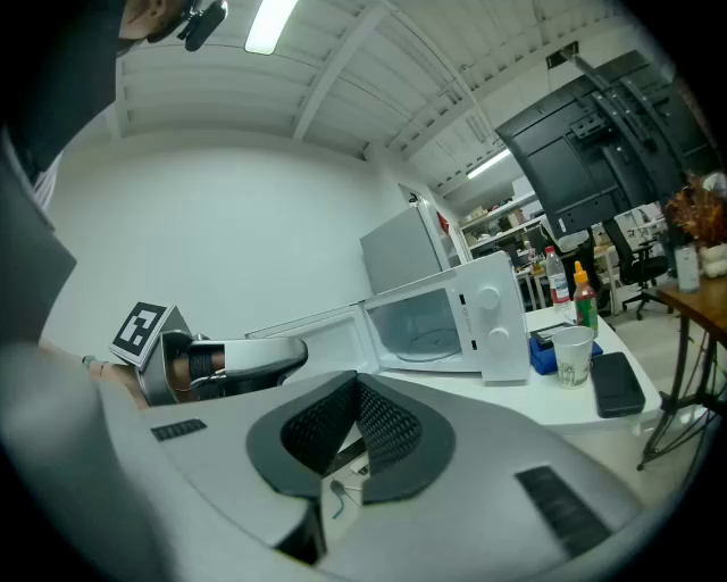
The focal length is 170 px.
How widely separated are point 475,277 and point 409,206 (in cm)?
175.8

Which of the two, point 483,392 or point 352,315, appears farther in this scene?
point 352,315

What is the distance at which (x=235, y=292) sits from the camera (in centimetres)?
82.5

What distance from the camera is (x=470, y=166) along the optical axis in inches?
107.52

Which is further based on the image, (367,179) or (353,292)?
(367,179)

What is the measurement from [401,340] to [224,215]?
4.121 feet

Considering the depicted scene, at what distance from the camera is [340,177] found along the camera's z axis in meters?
1.631

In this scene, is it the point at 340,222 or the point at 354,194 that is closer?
the point at 340,222

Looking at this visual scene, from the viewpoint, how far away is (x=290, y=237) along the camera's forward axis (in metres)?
1.120

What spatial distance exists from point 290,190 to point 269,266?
2.308ft

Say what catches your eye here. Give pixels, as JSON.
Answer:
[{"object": "blue box", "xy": [551, 351]}]

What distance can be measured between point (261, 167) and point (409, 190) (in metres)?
1.656

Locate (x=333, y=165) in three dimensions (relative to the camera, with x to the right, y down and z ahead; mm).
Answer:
(-308, -1359, 1649)

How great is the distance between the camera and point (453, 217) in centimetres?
333.0

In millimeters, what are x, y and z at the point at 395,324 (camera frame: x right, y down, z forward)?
(141, 147, 691)

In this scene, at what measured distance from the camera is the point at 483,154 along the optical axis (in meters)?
2.405

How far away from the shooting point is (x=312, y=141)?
162.8cm

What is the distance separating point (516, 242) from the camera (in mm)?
2513
